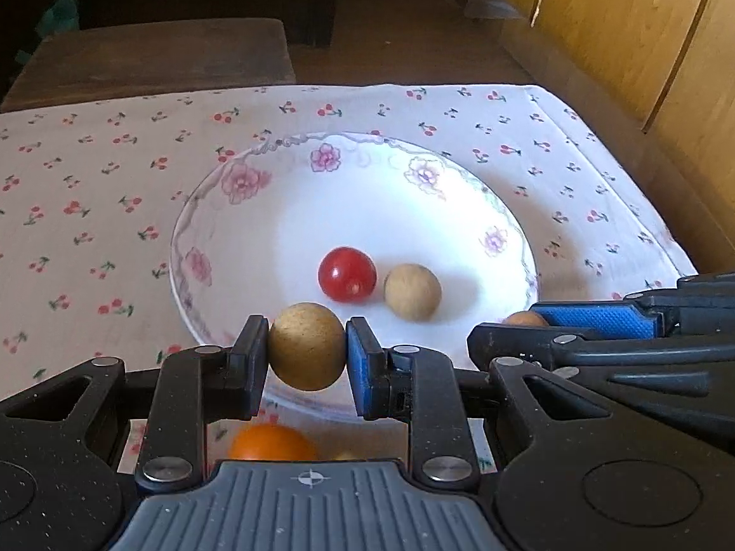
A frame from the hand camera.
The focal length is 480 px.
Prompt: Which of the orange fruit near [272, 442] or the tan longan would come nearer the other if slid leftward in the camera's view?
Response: the tan longan

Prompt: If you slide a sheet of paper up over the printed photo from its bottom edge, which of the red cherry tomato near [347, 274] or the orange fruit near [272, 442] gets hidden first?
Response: the orange fruit

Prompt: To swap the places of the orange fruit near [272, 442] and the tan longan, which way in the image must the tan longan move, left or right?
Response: left

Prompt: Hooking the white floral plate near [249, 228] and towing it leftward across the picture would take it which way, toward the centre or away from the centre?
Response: away from the centre

